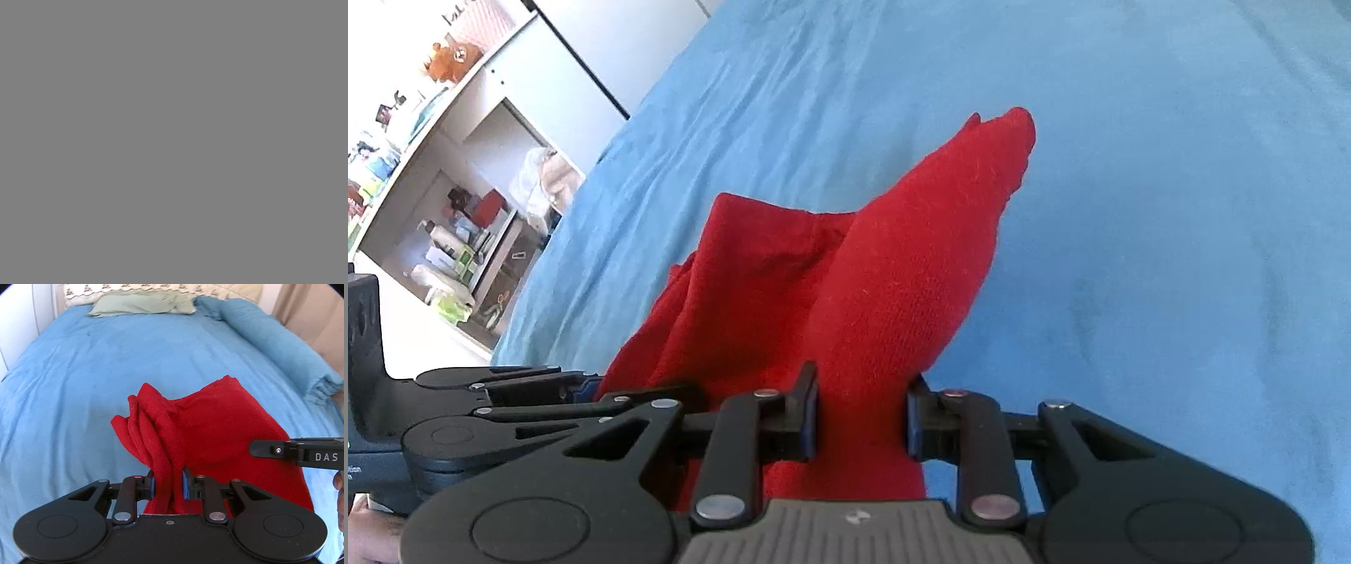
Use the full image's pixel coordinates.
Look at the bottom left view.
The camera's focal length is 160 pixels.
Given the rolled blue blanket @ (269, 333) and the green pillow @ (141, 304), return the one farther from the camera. Looks like the green pillow.
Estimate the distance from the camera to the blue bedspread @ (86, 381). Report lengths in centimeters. Approximately 32.4 cm.
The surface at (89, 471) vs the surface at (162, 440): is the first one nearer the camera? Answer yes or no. no
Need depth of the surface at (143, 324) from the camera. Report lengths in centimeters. About 58.4 cm from the camera.
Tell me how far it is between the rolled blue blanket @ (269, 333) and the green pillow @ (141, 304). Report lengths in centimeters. Just about 69.9 cm.
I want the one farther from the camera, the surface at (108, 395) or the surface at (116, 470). Farther: the surface at (108, 395)
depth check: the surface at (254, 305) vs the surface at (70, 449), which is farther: Looks like the surface at (254, 305).
